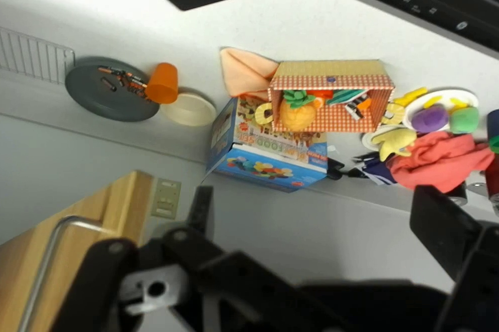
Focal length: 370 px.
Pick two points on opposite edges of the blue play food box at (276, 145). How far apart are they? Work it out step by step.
Actual size ≈ 33.7 cm
Opposite edges: (212, 131), (326, 156)
Apparent size = √((326 − 212)² + (156 − 131)²) = 117 px
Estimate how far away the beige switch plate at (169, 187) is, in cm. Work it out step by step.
Actual size ≈ 11.7 cm
Opposite edges: (162, 217), (169, 180)
Apparent size = √((169 − 162)² + (217 − 180)²) = 38 px
Depth = focal length × actual size / apparent size = 370 × 11.7 / 38 = 113.9 cm
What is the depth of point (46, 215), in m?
0.971
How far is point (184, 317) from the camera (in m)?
0.112
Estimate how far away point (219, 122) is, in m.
1.077
